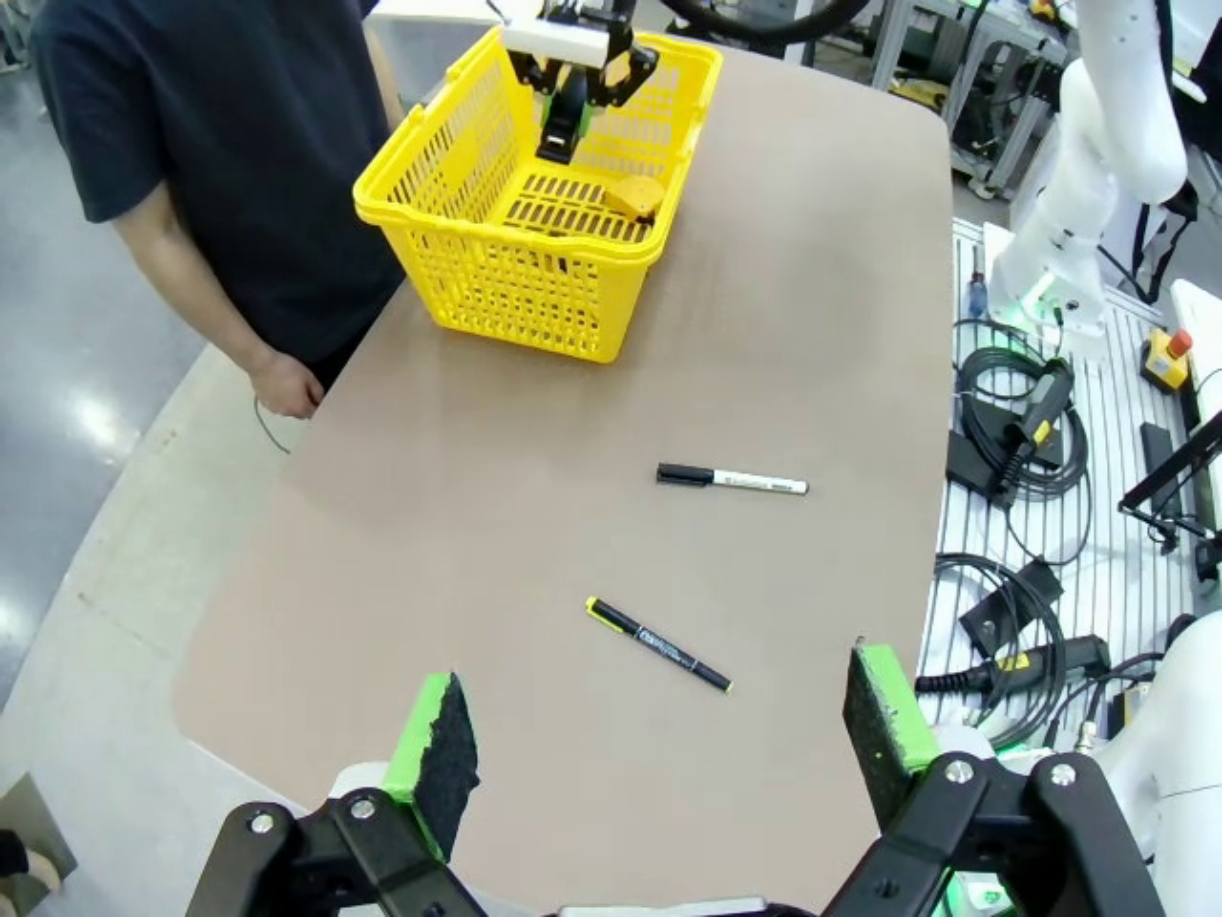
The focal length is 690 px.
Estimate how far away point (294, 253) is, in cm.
71.1
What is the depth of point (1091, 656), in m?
0.643
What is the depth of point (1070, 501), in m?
0.778
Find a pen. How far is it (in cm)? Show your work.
Location: (659, 644)
Opposite edges: (586, 602), (730, 686)
Span in the image = √((730 − 586)² + (686 − 602)²) = 167 px
Physical span ≈ 13.3 cm
Depth = focal length × physical span ÷ span in the image = 690 × 13.3 ÷ 167 = 55.0 cm
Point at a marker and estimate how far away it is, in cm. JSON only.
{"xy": [730, 480], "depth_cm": 60.7}
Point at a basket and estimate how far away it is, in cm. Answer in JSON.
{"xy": [518, 287], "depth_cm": 56.9}
